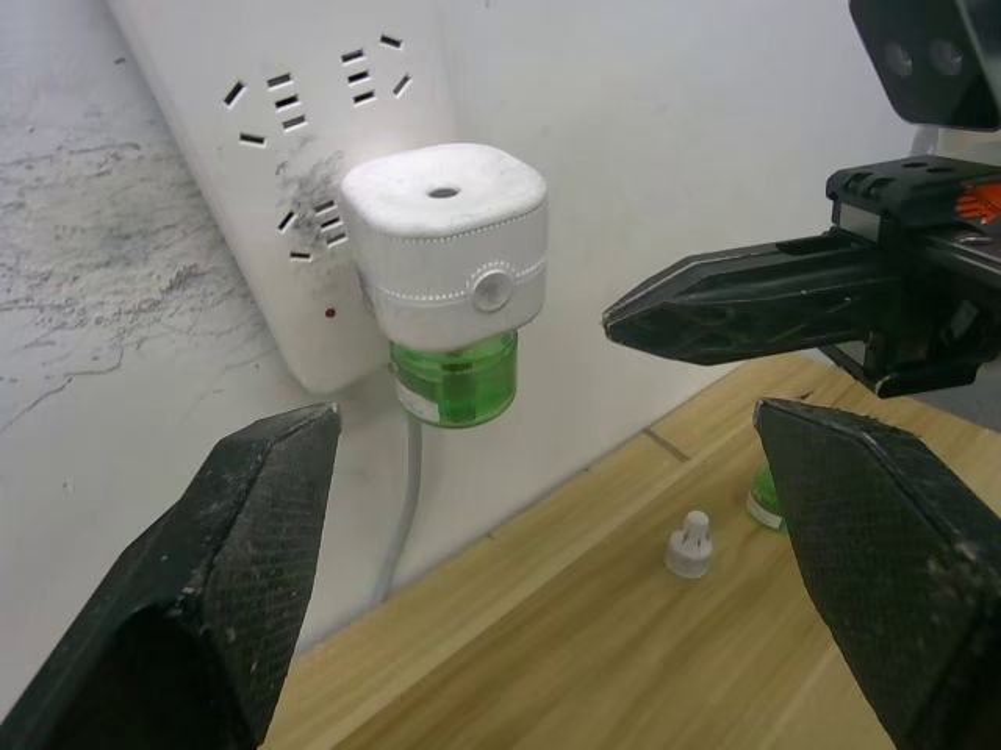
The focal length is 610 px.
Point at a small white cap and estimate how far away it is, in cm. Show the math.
Pixel: (690, 542)
Endpoints: (670, 538), (714, 550)
Apparent size = sqrt((714 - 670)^2 + (550 - 538)^2) = 46 px
Physical size ≈ 2.6 cm
Distance from the camera = focal length * physical size / apparent size = 610 * 2.6 / 46 = 34.5 cm
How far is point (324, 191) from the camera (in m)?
0.190
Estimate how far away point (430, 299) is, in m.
0.162
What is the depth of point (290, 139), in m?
0.178
